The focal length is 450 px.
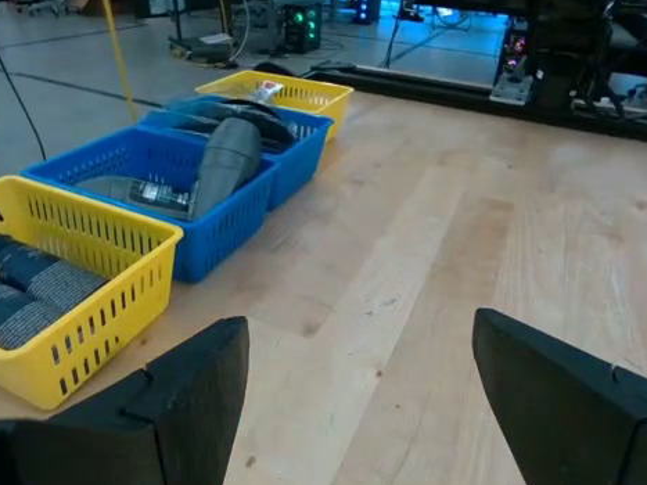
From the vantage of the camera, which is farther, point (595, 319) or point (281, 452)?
point (595, 319)

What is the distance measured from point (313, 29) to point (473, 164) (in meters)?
5.170

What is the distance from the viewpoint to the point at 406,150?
52.9cm

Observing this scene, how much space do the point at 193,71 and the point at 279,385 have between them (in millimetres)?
4419

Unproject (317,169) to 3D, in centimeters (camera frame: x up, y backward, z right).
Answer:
(7.6, -47.1, -0.6)

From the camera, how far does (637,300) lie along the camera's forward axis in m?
0.316

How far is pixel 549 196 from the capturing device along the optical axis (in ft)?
1.470

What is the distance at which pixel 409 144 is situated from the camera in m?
0.546

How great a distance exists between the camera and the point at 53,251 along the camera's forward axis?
0.310 metres

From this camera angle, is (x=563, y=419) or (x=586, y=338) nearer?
(x=563, y=419)

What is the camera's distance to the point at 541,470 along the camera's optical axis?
0.080 meters

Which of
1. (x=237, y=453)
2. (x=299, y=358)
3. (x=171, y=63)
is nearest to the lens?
(x=237, y=453)

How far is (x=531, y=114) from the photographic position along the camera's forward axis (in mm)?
647

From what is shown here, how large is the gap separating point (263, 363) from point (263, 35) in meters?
5.427

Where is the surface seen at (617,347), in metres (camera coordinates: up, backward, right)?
(-0.064, -0.275, 0.181)

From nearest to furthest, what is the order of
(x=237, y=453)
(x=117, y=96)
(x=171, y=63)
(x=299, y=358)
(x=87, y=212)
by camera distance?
1. (x=237, y=453)
2. (x=299, y=358)
3. (x=87, y=212)
4. (x=117, y=96)
5. (x=171, y=63)

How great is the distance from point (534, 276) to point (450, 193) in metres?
0.136

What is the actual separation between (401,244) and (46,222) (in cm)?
25.7

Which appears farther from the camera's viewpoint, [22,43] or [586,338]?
[22,43]

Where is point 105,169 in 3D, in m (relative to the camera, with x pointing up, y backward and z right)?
(0.060, -0.368, -0.180)

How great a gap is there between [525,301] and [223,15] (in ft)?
17.629

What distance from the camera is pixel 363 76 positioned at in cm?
74.8

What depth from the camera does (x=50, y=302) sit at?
0.255 meters
